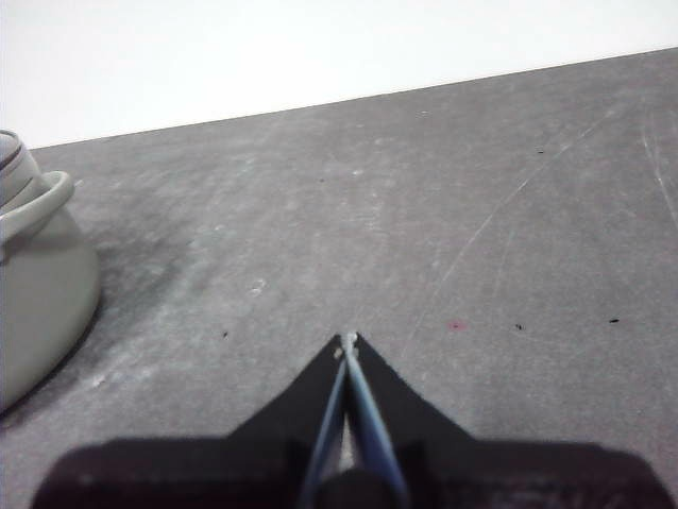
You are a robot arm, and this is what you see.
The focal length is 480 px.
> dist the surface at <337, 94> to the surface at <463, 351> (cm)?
My estimate is 57.6 centimeters.
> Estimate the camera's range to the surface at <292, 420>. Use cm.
About 8.4 centimeters from the camera.
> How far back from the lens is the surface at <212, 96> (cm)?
79.3 centimeters.
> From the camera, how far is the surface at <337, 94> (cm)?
Looks like 75.9 centimeters.
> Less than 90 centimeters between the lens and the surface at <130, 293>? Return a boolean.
true
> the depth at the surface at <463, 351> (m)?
Close to 0.280 meters.
